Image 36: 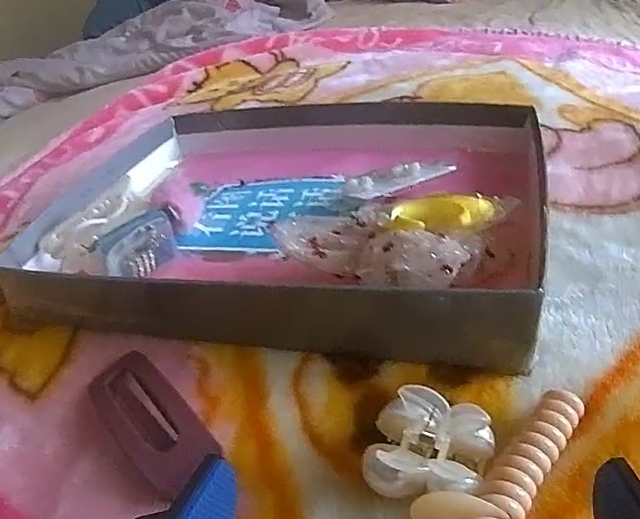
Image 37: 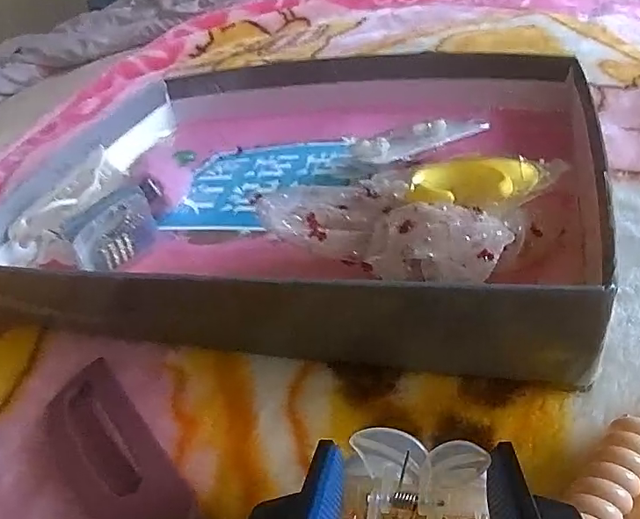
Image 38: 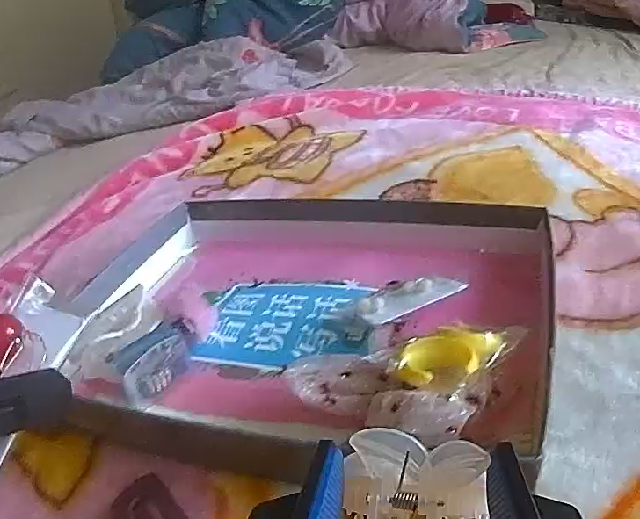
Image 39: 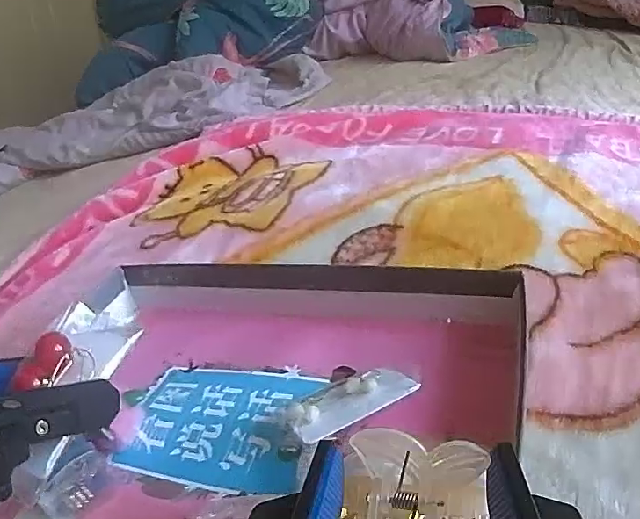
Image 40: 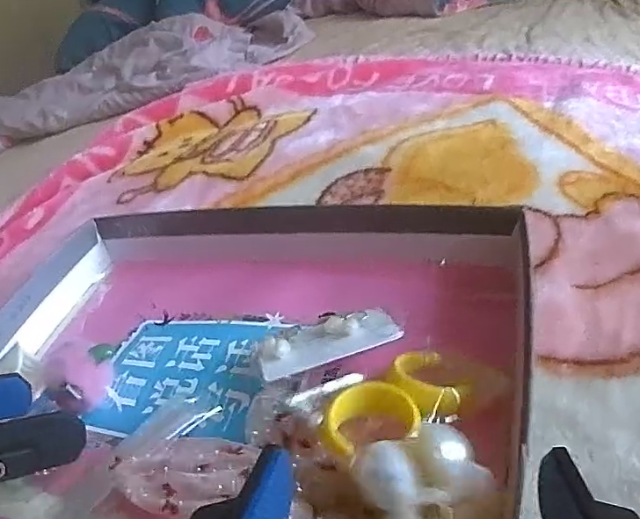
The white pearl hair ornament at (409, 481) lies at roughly 0.16 meters from the camera.
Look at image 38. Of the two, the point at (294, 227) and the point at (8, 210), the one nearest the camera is the point at (294, 227).
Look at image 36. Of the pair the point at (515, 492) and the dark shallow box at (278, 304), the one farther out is the dark shallow box at (278, 304).
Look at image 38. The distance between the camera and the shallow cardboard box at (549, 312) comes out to 0.27 meters.
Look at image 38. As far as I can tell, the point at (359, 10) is 1.29 meters from the camera.
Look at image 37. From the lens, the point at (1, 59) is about 0.98 meters away.
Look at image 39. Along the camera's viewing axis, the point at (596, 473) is 0.21 meters out.
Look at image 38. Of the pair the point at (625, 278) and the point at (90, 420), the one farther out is the point at (625, 278).
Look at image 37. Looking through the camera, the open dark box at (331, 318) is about 0.16 meters away.
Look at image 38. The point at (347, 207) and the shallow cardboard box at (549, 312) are 0.19 meters apart.
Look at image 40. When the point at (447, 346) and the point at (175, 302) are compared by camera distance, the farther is the point at (175, 302).
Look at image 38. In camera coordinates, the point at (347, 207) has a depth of 0.41 meters.
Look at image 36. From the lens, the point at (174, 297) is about 0.24 meters away.
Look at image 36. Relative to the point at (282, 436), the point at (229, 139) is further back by 0.24 meters.
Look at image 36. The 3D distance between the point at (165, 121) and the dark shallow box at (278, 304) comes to 0.29 meters.
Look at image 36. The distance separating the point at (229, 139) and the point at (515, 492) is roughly 0.37 meters.
